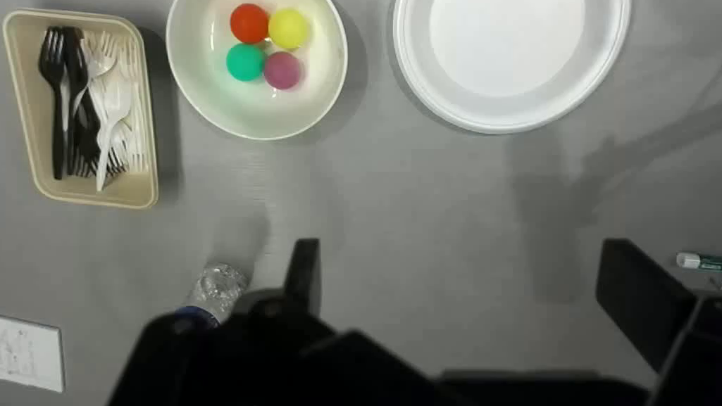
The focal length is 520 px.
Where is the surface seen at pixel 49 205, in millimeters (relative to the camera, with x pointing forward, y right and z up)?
(680, -411, -3)

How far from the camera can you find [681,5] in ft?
1.660

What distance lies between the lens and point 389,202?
0.631 metres

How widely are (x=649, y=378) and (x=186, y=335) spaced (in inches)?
30.39

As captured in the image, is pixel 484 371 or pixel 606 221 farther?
pixel 484 371

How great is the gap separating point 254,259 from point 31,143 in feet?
0.958

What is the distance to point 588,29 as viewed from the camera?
517 mm

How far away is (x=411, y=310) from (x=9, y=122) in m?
0.561

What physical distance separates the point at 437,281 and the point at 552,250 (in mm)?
148

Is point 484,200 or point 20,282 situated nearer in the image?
point 484,200

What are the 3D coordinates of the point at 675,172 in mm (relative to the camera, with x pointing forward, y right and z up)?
(583, 352, 34)

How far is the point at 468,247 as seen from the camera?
0.649 metres

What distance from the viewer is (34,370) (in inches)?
32.17

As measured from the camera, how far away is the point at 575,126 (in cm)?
56.9

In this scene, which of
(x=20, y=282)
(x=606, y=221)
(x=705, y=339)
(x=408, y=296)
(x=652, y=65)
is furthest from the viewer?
(x=20, y=282)

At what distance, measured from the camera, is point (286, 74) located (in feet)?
1.735

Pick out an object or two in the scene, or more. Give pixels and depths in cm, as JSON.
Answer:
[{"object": "purple ball", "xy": [284, 70], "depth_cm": 52.8}, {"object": "green ball", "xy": [246, 62], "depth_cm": 52.5}, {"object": "red ball", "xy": [249, 23], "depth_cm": 51.0}, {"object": "white plate", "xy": [511, 19], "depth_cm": 52.4}, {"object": "white bowl", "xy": [257, 117], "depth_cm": 55.1}, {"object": "yellow ball", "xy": [289, 28], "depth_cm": 50.8}]

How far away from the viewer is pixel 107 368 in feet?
2.644
